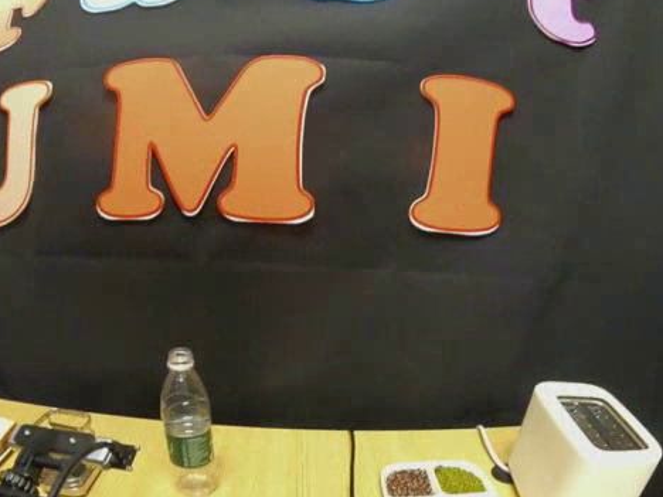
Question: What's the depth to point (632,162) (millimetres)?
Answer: 641 millimeters

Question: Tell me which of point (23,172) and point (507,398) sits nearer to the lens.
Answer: point (23,172)

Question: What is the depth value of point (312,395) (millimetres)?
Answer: 683 millimeters

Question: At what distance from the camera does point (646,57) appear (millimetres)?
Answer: 620 millimeters

